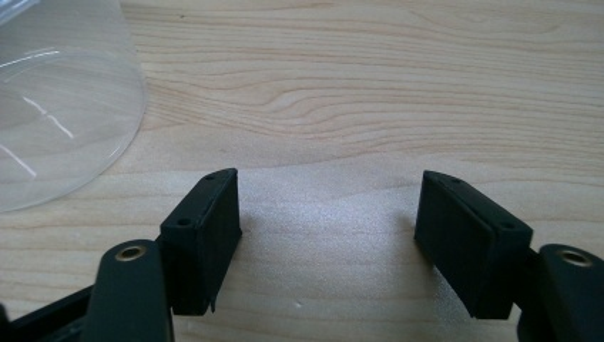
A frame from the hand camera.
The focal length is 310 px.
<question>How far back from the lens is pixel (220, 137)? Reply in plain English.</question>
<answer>Pixel (220, 137) sits 12.5 centimetres from the camera.</answer>
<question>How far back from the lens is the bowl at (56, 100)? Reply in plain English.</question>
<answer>The bowl at (56, 100) sits 13.5 centimetres from the camera.</answer>
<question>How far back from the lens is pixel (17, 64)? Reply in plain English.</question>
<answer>Pixel (17, 64) sits 14.6 centimetres from the camera.</answer>
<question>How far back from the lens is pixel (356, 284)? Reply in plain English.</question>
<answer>Pixel (356, 284) sits 9.7 centimetres from the camera.</answer>
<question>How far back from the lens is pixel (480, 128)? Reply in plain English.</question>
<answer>Pixel (480, 128) sits 12.9 centimetres from the camera.</answer>
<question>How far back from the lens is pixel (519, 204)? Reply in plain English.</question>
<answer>Pixel (519, 204) sits 11.2 centimetres from the camera.</answer>
